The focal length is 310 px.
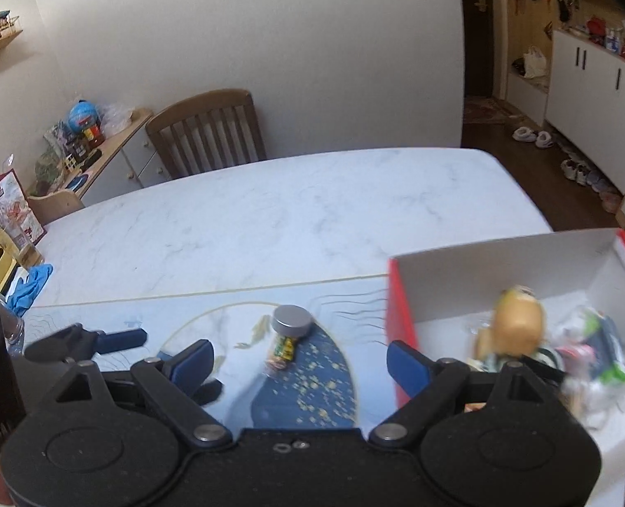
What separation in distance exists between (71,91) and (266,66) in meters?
0.899

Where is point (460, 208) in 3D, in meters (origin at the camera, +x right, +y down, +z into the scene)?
(0.219, -0.069, 0.415)

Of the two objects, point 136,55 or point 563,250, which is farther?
point 136,55

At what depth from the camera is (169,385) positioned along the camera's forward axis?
70mm

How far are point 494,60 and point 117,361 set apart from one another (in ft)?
11.170

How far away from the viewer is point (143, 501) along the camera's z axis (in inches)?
1.22

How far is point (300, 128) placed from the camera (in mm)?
1201

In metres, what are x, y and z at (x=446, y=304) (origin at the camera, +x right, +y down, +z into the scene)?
(0.134, 0.049, 0.282)

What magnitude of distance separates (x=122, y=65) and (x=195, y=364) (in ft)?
4.441

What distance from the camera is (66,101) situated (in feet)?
2.922

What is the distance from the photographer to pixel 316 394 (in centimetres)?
27.5

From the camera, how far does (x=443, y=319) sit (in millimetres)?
301

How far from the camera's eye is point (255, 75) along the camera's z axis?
1.027 metres

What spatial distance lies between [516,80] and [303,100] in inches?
91.07

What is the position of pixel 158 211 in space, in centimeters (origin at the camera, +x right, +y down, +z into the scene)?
(-30.3, -8.7, 54.9)

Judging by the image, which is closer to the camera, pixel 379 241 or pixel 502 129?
pixel 379 241

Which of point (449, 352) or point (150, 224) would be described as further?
point (150, 224)

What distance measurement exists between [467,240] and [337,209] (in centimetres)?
19.3

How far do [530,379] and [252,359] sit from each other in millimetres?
286

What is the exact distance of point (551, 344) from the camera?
0.251m

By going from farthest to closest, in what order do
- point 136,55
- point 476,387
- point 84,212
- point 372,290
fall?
point 136,55 > point 84,212 > point 372,290 > point 476,387

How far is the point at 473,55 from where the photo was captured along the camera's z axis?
2151 mm

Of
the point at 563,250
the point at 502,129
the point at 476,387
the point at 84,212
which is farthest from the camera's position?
the point at 502,129
